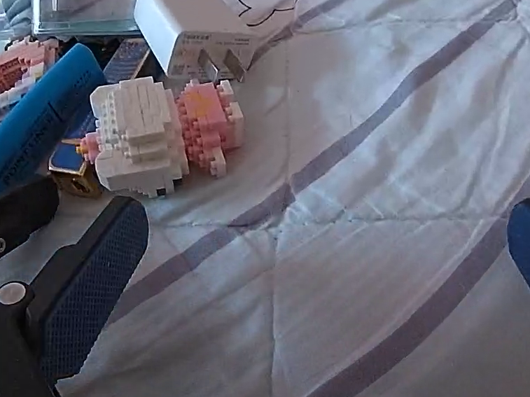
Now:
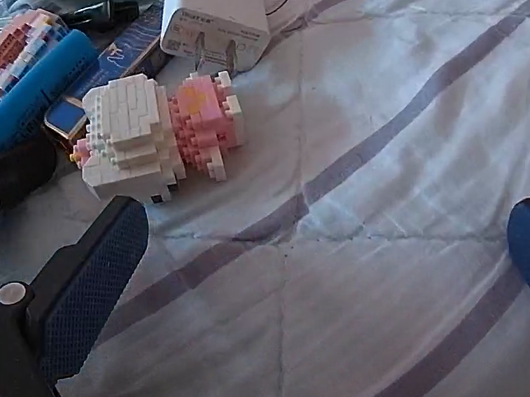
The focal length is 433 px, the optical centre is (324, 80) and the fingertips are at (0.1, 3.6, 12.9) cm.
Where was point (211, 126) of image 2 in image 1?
[215, 128]
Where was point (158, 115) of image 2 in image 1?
[170, 115]
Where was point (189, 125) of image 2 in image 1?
[196, 127]
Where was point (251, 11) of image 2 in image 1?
[241, 23]
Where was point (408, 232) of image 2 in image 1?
[384, 215]
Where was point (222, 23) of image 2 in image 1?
[219, 36]
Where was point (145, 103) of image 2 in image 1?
[158, 104]
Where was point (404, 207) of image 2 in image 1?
[380, 193]
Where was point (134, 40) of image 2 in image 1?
[136, 51]
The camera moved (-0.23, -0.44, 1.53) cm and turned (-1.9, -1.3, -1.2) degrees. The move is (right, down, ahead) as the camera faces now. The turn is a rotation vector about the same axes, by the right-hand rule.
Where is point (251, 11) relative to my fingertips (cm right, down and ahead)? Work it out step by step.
In image 1: (241, 23)
Lens distortion: small
Without the rotation = (241, 23) rotated by (1.9, 1.3, 1.2) degrees = (252, 7)
Shift in y = 7 − 11 = -4 px, too small to triangulate
Depth by eye ≈ 16.4 cm
Right of the camera = (x − centre x) × depth ÷ focal length = (251 − 324) × 16.4 ÷ 433 = -2.8 cm
Down from the camera = (y − centre y) × depth ÷ focal length = (11 − 80) × 16.4 ÷ 433 = -2.6 cm
From the fingertips = (right, down, depth) − fingertips = (-2.8, -2.6, 16.4) − (0.1, 3.6, 12.9) = (-2.9, -6.2, 3.5) cm
If I closed now, would that point be between the fingertips? no
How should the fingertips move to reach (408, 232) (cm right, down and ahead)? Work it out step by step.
In image 1: (384, 215)
Lens distortion: too large to triangulate
Depth by eye ≈ 11.0 cm
Right of the camera ≈ 2.3 cm
Down from the camera ≈ 4.1 cm
From the fingertips = (right, down, depth) − fingertips = (2.3, 4.1, 11.0) − (0.1, 3.6, 12.9) = (2.2, 0.5, -1.9) cm
If I closed now, would that point be between the fingertips? maybe
